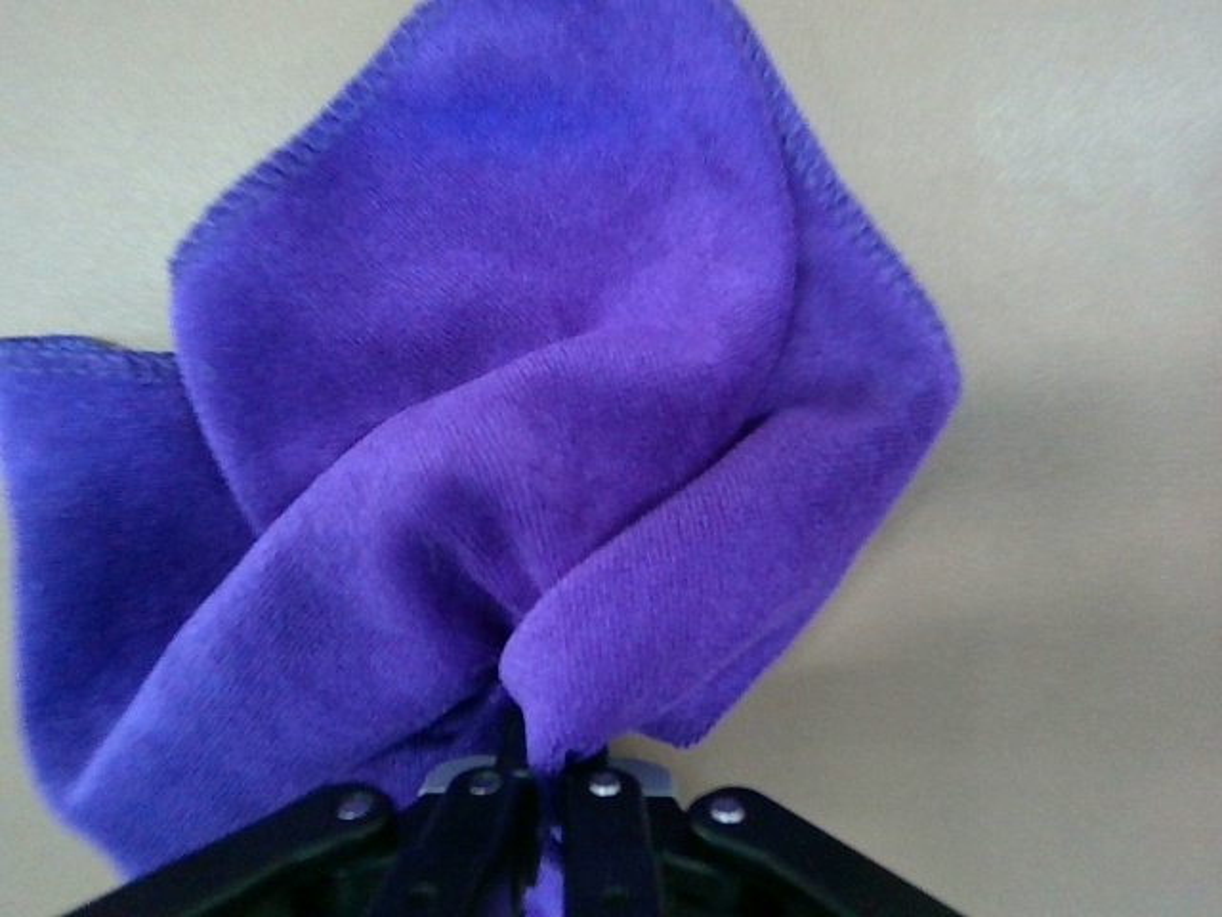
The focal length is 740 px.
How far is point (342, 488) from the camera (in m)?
0.139
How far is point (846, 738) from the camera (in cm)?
16.9
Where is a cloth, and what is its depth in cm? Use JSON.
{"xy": [558, 381], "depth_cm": 13.8}
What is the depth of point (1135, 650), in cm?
16.4
